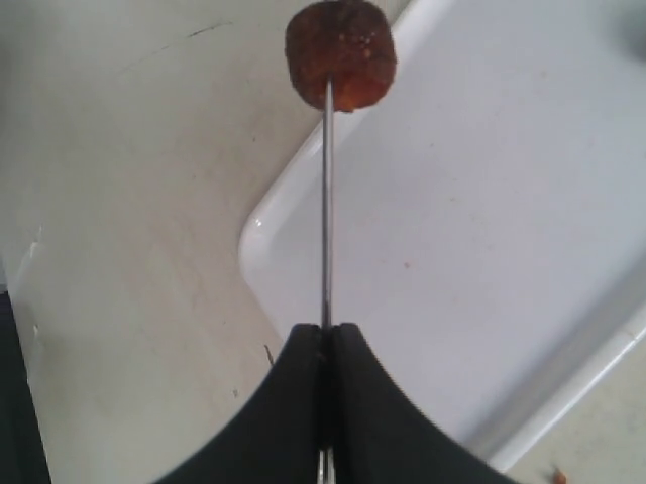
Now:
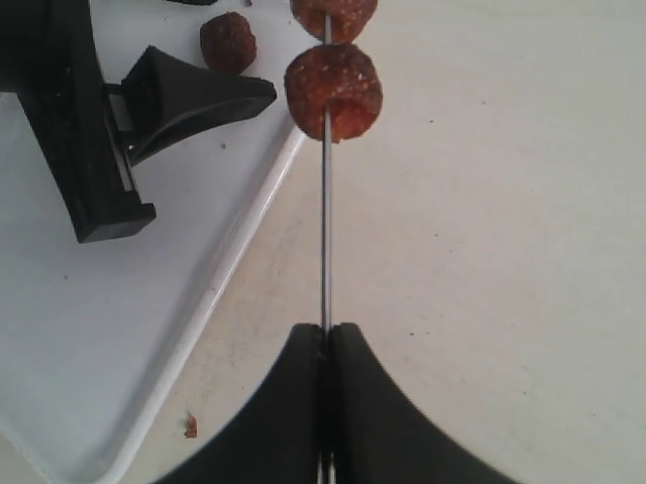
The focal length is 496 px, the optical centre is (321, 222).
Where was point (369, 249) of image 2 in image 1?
out of view
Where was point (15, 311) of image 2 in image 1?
[345, 286]
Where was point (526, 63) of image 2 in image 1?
out of view
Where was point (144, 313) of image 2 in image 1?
[506, 331]
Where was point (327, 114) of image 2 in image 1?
moved
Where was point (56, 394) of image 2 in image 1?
hidden
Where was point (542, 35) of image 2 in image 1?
out of view
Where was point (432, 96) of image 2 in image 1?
out of view
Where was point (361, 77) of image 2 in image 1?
moved
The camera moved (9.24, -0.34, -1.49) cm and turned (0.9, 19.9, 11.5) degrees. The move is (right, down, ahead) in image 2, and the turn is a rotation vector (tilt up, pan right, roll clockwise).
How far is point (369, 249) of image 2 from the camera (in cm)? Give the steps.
In image 1: out of view, so can't triangulate
Estimated depth: about 20.1 cm
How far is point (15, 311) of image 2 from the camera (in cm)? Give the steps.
In image 1: (345, 286)
Lens distortion: small
Corrected for the turn = (345, 286) rotated by (-0.9, -19.9, -11.5) degrees = (183, 308)
Parallax in x = 183 - 15 = 168 px
Pixels from centre = 183 - 321 = -138 px
Depth = (focal length * move right - pixels from centre * move ahead) / parallax = (496 * 9.24 - (-138) * (-1.49)) / 168 = (4583.04 - 205.62) / 168 = 4377.42 / 168 = 26.1 cm
